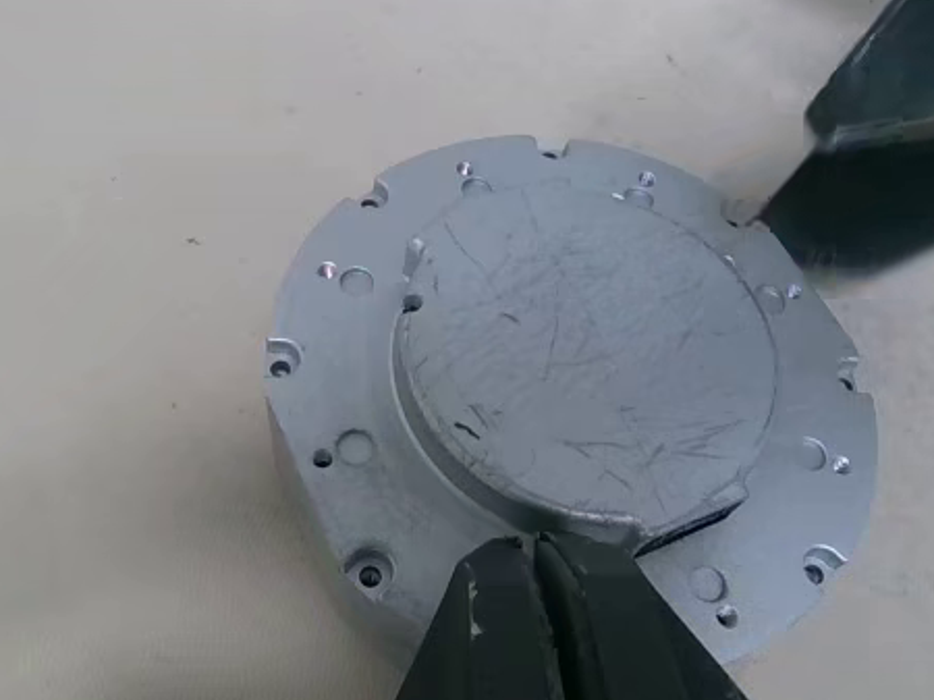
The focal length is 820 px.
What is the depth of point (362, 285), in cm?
12.0
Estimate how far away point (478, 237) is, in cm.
12.0
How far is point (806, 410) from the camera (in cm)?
12.1
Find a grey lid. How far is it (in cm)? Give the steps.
Position in the image: (573, 364)
Endpoints: (266, 384), (873, 408)
Apparent size = √((873 - 266)² + (408 - 384)²) = 607 px
Real size ≈ 9.1 cm
Distance from the camera = focal length × real size / apparent size = 820 × 9.1 / 607 = 12.3 cm
